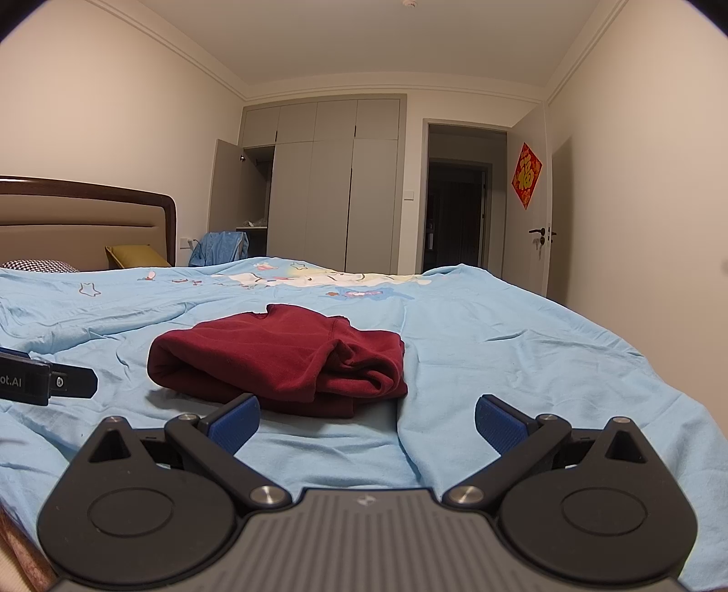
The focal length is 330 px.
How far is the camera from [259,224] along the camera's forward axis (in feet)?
10.953

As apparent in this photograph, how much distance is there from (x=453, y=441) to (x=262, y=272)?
1526 millimetres

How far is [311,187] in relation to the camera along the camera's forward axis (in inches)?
119.74

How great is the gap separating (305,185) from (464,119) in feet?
5.502

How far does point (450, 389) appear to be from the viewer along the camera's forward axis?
34.2 cm

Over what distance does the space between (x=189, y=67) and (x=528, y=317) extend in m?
3.184

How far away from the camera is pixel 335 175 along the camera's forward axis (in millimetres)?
2997

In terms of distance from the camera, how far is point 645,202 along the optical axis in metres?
1.312

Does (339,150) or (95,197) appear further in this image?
(339,150)

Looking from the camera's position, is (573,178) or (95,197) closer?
(95,197)

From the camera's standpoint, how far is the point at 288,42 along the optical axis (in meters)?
2.236

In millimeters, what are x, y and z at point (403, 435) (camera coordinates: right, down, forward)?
(31, 99, 257)

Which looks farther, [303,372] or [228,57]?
[228,57]

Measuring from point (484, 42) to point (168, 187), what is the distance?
289.6 cm

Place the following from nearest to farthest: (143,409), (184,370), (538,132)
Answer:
(143,409), (184,370), (538,132)

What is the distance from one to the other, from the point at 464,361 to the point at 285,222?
9.796 feet

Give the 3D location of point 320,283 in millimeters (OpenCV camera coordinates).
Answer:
(-185, -117, 1368)

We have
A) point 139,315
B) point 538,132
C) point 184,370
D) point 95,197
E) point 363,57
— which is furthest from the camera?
point 363,57

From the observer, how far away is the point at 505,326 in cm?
60.5

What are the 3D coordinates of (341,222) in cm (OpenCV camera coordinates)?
(-22.3, -82.2, 305.5)

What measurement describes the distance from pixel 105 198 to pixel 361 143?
89.77 inches

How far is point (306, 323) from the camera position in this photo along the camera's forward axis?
442mm

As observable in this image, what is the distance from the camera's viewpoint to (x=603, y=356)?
0.409m
